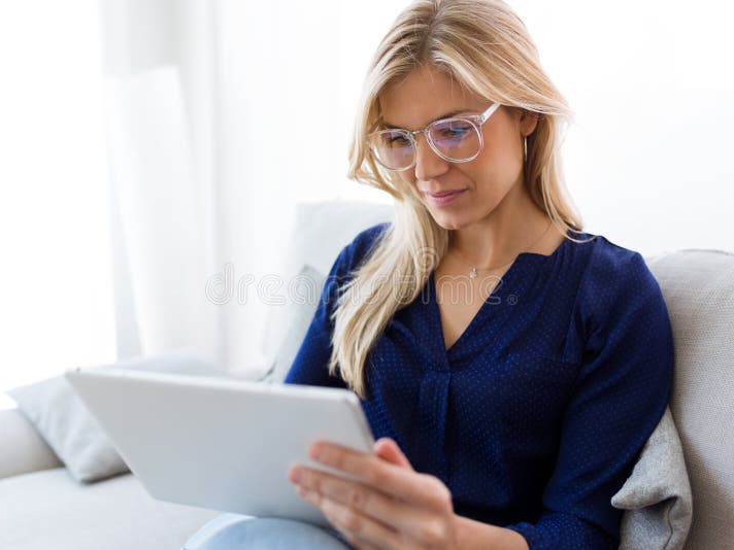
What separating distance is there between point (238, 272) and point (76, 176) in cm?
66

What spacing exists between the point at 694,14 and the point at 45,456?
1611mm

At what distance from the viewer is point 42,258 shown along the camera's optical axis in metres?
2.42

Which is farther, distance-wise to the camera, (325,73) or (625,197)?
(325,73)

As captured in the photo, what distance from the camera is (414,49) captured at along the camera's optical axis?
1053mm

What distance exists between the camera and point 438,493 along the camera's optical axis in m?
0.76

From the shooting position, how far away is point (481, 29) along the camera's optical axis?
1.04m

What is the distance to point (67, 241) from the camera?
247cm

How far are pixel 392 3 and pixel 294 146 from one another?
2.00ft

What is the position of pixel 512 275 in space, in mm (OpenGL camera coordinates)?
(225, -1, -1159)

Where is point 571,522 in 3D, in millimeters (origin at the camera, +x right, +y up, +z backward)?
(275, -333, -1010)

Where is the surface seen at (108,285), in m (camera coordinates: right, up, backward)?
(-0.89, -0.04, -2.58)

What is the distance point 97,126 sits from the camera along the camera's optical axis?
249cm

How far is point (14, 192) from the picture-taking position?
2338mm

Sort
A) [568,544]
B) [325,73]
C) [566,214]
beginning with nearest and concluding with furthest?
[568,544]
[566,214]
[325,73]

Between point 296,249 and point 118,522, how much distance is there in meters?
0.71

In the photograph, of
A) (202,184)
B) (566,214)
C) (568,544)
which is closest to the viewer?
(568,544)

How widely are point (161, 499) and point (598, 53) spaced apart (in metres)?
1.24

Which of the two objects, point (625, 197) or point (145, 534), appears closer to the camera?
point (145, 534)

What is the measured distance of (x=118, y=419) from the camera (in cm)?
85

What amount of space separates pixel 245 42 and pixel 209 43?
16cm

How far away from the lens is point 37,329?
243cm
